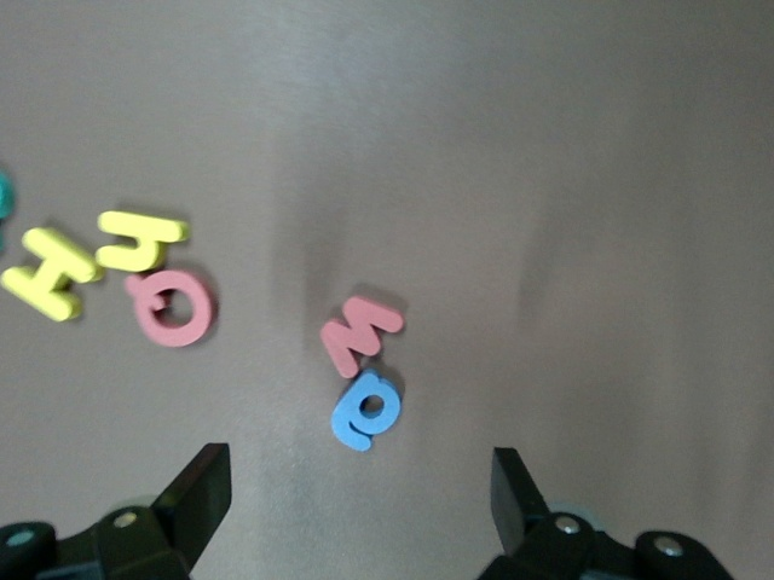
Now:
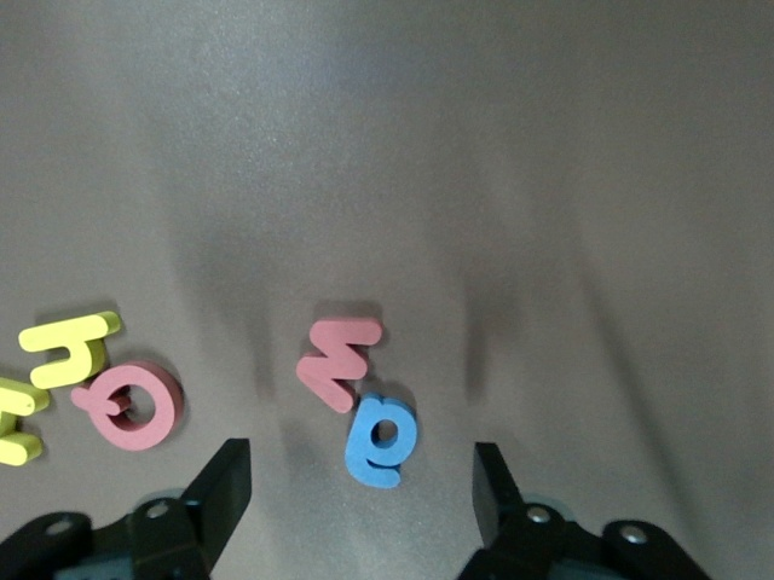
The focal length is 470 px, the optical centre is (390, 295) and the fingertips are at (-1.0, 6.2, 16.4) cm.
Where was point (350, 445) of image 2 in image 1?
[340, 405]
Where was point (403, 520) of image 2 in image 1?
[358, 479]
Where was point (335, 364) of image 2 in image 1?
[355, 336]
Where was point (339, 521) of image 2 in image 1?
[305, 462]
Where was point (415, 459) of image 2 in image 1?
[388, 434]
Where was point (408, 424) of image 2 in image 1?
[393, 405]
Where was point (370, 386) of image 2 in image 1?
[374, 364]
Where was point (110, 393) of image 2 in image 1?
[159, 290]
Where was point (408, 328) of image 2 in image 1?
[423, 329]
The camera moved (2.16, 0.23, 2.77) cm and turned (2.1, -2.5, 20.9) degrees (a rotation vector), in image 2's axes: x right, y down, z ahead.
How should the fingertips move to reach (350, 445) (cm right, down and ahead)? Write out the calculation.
Match in image 1: (340, 405)
Lens distortion: small
Without the rotation = (340, 405) rotated by (-2.1, 2.5, -20.9) degrees = (406, 430)
Parallax in x = 406 - 350 = 56 px
Pixels from centre = 406 - 390 = 16 px
Depth = (focal length × move right - pixels from centre × move ahead) / parallax = (470 × 2.16 - 16 × 2.77) / 56 = (1015.2 - 44.32) / 56 = 970.88 / 56 = 17.3 cm
Right of the camera = (x - centre x) × depth / focal length = (350 - 390) × 17.3 / 470 = -1.5 cm
Down from the camera = (y - centre y) × depth / focal length = (445 - 295) × 17.3 / 470 = 5.5 cm
Offset = (right, down, depth) - fingertips = (-1.5, 5.5, 17.3) - (-1.0, 6.2, 16.4) = (-0.5, -0.7, 0.9) cm
Would the fingertips close on that exact spot? maybe
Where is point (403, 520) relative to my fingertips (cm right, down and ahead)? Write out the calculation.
Match in image 1: (358, 479)
Lens distortion: small
Without the rotation = (358, 479) rotated by (-2.1, 2.5, -20.9) degrees = (450, 495)
Parallax in x = 450 - 403 = 47 px
Pixels from centre = 450 - 390 = 60 px
Depth = (focal length × move right - pixels from centre × move ahead) / parallax = (470 × 2.16 - 60 × 2.77) / 47 = (1015.2 - 166.2) / 47 = 849 / 47 = 18.1 cm
Right of the camera = (x - centre x) × depth / focal length = (403 - 390) × 18.1 / 470 = 0.5 cm
Down from the camera = (y - centre y) × depth / focal length = (520 - 295) × 18.1 / 470 = 8.7 cm
Offset = (right, down, depth) - fingertips = (0.5, 8.7, 18.1) - (-1.0, 6.2, 16.4) = (1.5, 2.5, 1.7) cm
Would the fingertips close on that exact spot? no
